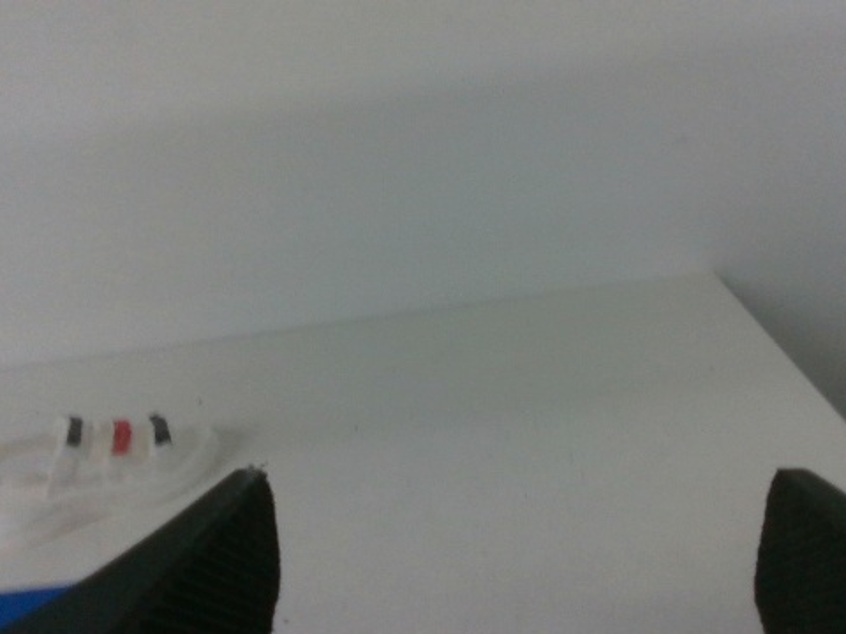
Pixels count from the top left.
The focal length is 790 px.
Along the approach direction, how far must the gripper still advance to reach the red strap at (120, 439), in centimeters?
Around 31.2 cm

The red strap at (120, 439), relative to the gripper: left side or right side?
Left

